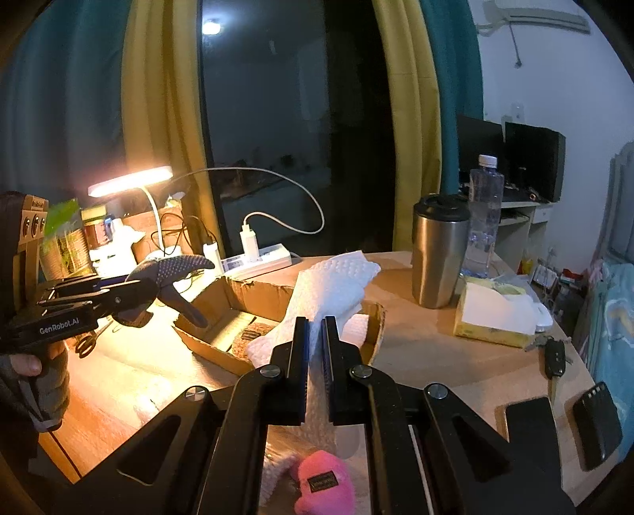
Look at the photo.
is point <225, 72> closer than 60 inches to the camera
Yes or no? yes
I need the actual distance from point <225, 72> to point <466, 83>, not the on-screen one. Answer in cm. Just about 126.5 centimetres.
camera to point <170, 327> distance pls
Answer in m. I'd say 0.371 metres.
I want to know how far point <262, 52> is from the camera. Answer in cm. 64.9 centimetres from the camera.
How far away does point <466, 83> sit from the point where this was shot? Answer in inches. That's 35.9 inches.
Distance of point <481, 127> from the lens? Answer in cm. Somewhere near 100.6 centimetres.
